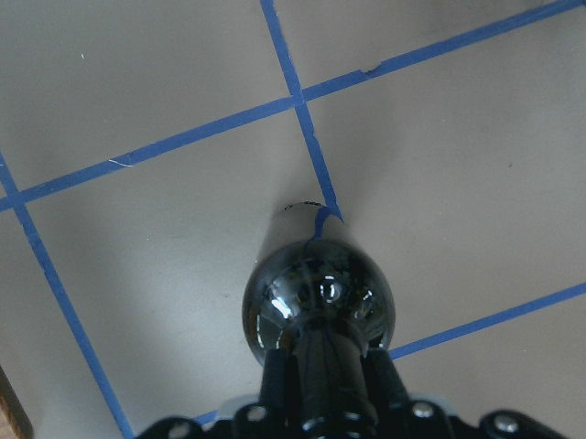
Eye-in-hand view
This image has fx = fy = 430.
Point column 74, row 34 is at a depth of 323 mm.
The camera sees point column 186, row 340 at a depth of 372 mm.
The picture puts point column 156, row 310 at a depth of 366 mm.
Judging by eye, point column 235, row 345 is 375 mm from the camera.
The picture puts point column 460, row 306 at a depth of 379 mm.
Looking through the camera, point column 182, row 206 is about 351 mm away.
